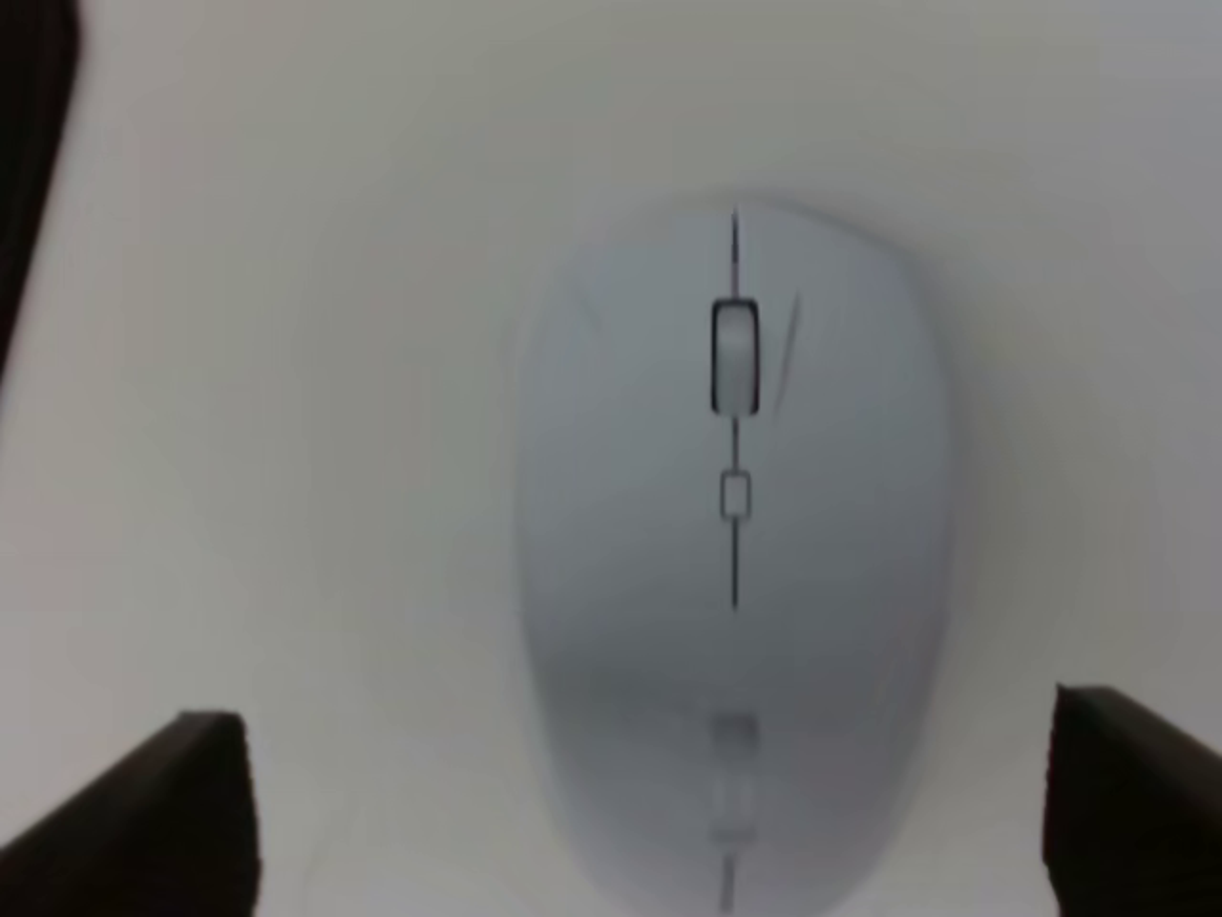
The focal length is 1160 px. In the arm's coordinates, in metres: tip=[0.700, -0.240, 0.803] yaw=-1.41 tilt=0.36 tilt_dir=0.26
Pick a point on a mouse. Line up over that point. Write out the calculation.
Mouse: pixel (736, 575)
Going straight down, the gripper lands at: (633, 651)
Gap right in the picture ≈ 0.015 m
Gap up in the picture ≈ 0.011 m
Picture right, in the arm's axes = (cos(yaw), sin(yaw)) = (cos(-1.41), sin(-1.41)) = (0.160, -0.987)
Picture up, in the arm's axes = (-sin(yaw), cos(yaw)) = (0.987, 0.160)
Move = gap right · picture right + gap up · picture up = 0.015 · (0.160, -0.987) + 0.011 · (0.987, 0.160) = (0.013, -0.013) m
Target = tip + move = (0.700, -0.240) + (0.013, -0.013) = (0.713, -0.253) m
Distance to move = √(0.013² + (-0.013)²) = 0.018 m
Lined up before the move (within 0.02 m)? 0.018 < 0.02, so yes
